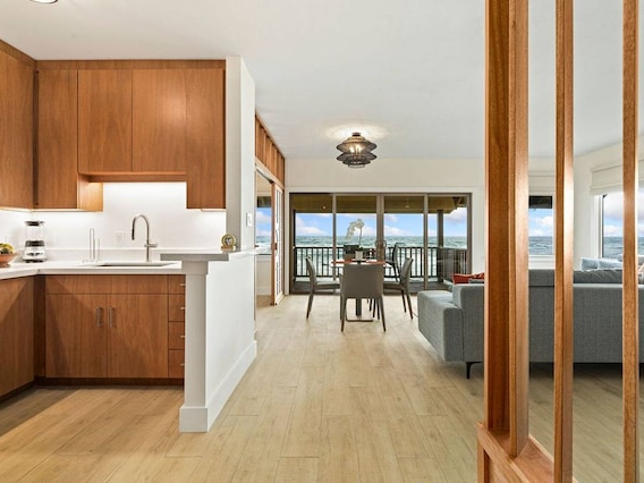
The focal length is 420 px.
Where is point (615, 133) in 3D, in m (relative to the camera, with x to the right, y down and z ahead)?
(4.25, -1.57, 5.99)

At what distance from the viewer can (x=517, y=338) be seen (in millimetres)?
899

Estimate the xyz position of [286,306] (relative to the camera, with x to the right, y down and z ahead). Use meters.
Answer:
(-0.56, 1.04, 6.67)

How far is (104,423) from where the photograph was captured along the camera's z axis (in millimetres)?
2543

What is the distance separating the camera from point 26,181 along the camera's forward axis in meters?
3.42

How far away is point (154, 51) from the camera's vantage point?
3321mm

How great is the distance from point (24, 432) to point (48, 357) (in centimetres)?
80

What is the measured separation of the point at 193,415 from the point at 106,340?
3.66 ft

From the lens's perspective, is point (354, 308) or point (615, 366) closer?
point (615, 366)

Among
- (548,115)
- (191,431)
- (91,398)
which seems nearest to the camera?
(191,431)

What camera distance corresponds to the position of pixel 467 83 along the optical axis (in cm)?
406

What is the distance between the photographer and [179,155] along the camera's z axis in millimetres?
3459

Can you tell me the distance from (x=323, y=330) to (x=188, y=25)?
340 centimetres

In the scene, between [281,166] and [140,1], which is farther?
[281,166]

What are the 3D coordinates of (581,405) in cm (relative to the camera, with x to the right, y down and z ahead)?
(169, 107, 269)

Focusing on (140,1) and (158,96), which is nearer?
(140,1)

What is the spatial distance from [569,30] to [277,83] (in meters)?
3.63

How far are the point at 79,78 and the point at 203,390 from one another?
9.03 feet

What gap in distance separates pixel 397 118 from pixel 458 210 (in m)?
3.52

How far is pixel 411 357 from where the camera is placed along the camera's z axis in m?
3.83

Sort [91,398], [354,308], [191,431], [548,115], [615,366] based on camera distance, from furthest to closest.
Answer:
[354,308]
[548,115]
[615,366]
[91,398]
[191,431]

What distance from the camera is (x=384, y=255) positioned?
8.20 meters

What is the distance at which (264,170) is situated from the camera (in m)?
5.73
